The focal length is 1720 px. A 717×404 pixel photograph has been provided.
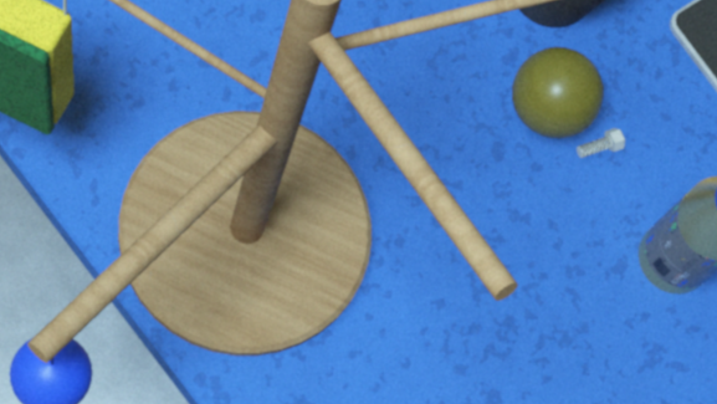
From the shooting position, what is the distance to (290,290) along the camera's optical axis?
100.5cm

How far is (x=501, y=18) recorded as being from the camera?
109.6 centimetres

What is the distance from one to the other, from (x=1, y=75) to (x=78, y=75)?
17.3 centimetres

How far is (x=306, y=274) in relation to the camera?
1010 mm

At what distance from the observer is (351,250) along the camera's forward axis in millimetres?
1018

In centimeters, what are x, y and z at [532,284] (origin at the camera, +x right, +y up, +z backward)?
(10.6, -5.0, -104.4)

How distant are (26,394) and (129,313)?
17.7cm

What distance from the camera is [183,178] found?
1.017 meters

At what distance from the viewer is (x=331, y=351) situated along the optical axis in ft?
3.321

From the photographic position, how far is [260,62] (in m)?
1.062

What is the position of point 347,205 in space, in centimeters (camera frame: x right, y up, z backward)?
(-0.7, -0.2, -102.7)

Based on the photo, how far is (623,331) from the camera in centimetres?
104.3
